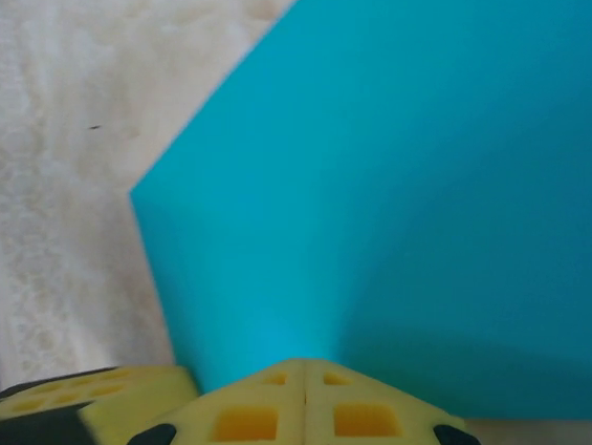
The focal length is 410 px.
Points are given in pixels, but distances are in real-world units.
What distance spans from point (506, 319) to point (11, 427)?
13.8 centimetres

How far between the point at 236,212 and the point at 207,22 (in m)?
0.058

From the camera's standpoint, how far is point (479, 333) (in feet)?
0.248

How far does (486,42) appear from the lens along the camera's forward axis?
0.070 meters

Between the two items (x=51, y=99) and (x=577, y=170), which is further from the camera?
(x=51, y=99)

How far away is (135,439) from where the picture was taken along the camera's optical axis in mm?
61

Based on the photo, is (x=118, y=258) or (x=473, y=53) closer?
(x=473, y=53)

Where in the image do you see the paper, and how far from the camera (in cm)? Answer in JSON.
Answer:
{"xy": [441, 177], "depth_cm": 7.8}

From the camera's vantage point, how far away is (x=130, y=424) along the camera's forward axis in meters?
0.127

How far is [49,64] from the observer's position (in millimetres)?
233

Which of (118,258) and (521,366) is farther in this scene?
(118,258)

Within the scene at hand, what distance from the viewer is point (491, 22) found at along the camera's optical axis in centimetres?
6.9

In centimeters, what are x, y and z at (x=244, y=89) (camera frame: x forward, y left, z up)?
(11.6, 1.4, 3.7)

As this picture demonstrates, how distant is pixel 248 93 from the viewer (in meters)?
0.115

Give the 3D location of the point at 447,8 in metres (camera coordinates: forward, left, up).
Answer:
(0.074, -0.028, 0.039)

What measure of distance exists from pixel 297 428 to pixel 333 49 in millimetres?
77

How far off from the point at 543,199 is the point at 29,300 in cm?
39.2

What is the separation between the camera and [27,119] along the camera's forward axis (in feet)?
0.916
